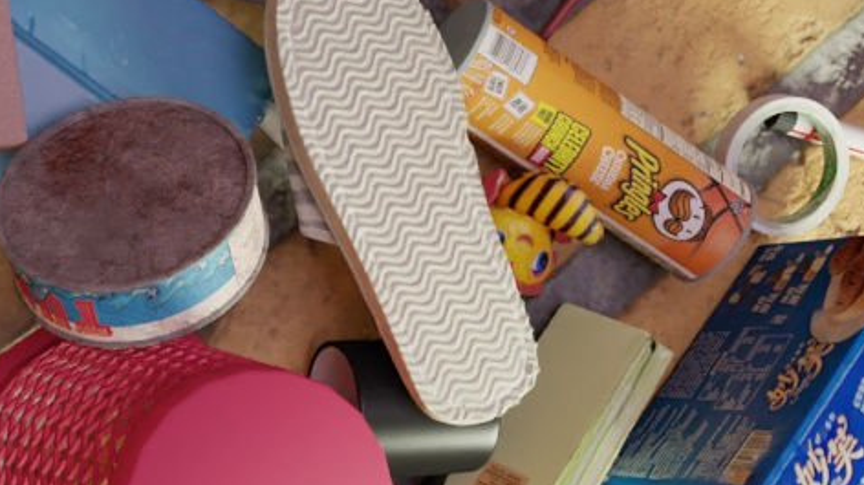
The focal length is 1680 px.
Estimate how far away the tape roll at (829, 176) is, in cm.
110.3
